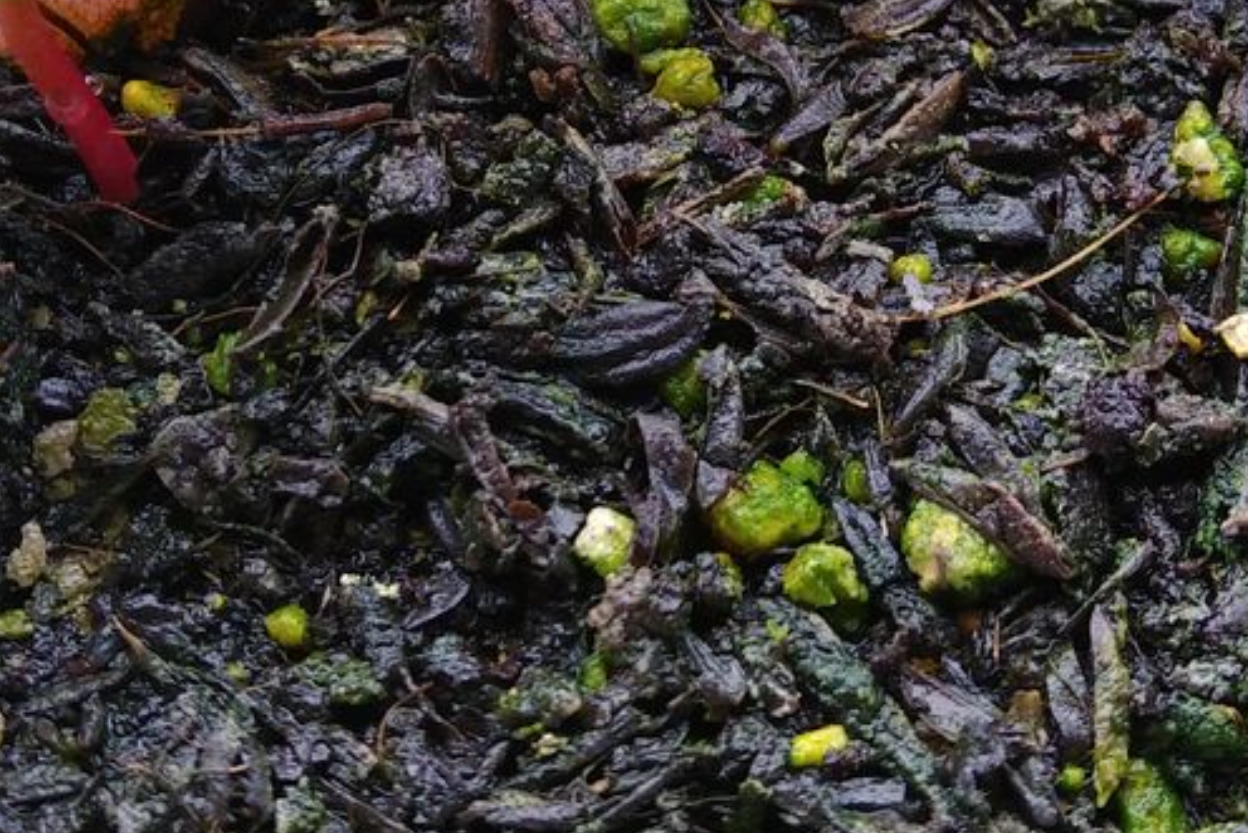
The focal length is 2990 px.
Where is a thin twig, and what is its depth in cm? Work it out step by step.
Position in the image: (1047, 273)
Endpoints: (902, 318), (1168, 197)
Size in pixels = sqrt((1168 - 902)^2 + (318 - 197)^2) = 292 px
True size ≈ 1.5 cm
Distance = focal length * true size / size in pixels = 2990 * 1.5 / 292 = 15.4 cm
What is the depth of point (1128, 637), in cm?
14.3
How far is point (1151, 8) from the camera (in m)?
0.161
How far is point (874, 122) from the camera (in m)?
0.157
